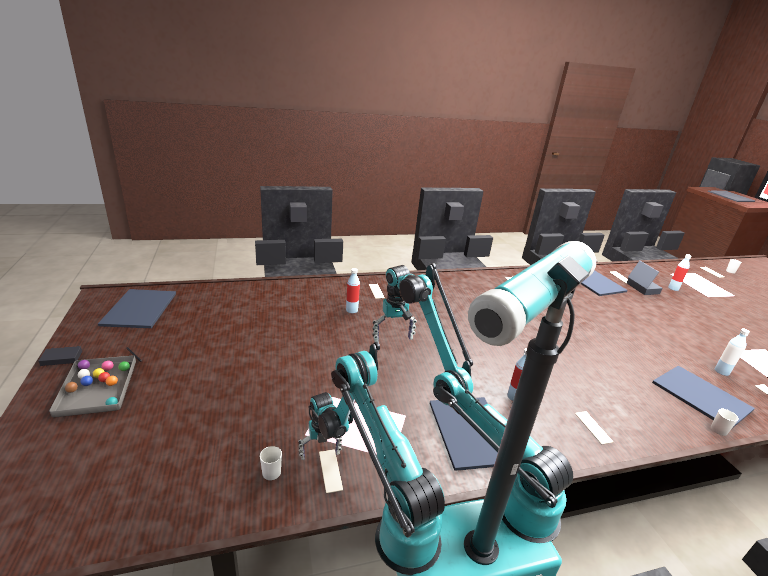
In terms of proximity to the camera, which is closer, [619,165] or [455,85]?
[455,85]

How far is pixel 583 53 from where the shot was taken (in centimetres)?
526.7

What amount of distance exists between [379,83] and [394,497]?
4691mm

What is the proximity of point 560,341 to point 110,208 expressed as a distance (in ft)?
15.27

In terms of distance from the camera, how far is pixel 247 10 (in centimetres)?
421.2

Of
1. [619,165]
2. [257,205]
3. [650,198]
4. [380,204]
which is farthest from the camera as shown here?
[619,165]

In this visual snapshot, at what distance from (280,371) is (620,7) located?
5.72 meters

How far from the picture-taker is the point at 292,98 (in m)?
4.68

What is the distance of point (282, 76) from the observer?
4.56 m

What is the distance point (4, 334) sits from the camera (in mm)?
3320

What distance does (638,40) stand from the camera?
536.7cm

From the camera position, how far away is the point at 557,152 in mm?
5674

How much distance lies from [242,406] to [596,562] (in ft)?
6.17

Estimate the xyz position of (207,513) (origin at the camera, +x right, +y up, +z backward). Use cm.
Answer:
(-57.4, -73.3, -144.2)

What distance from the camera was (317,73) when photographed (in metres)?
4.63

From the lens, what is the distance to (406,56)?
4774mm

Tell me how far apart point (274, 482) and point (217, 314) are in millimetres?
1166

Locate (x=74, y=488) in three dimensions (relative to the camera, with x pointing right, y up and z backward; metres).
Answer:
(-1.031, -0.668, -1.478)

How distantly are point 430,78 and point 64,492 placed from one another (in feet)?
15.97

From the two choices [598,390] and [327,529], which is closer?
[327,529]

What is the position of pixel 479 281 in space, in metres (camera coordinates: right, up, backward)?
(0.663, 0.045, -3.082)

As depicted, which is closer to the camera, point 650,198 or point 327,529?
point 327,529

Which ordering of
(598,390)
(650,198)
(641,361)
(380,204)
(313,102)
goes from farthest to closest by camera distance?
(380,204) → (313,102) → (650,198) → (641,361) → (598,390)
